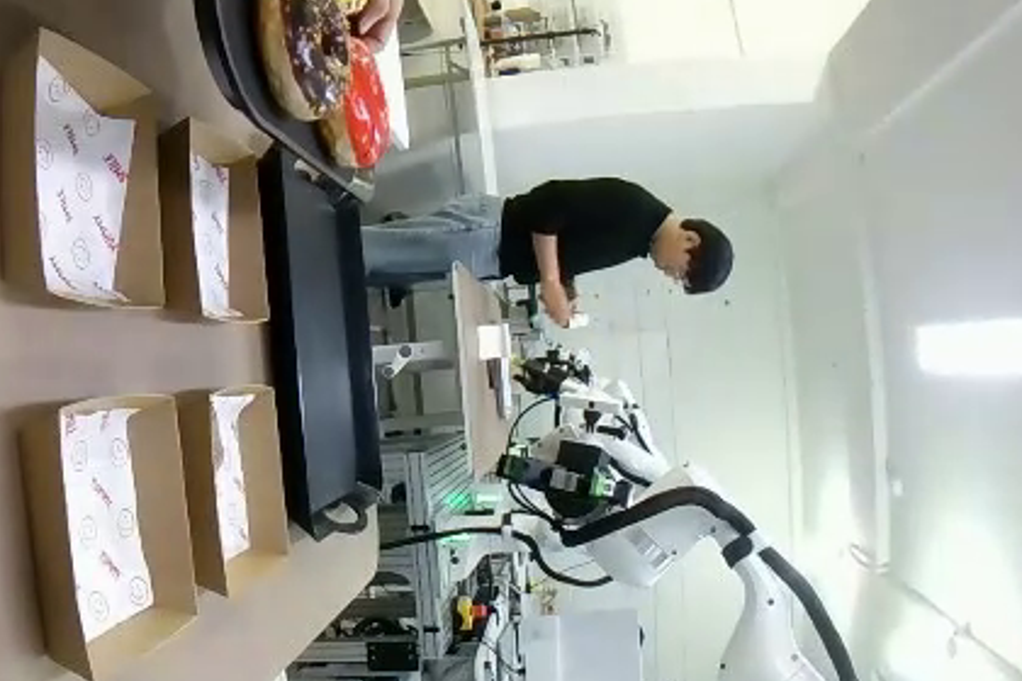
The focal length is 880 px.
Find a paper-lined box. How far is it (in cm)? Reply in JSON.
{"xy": [246, 475], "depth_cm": 72.4}
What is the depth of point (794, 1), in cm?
352.6
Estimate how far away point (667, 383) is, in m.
4.474
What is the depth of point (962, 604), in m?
2.660
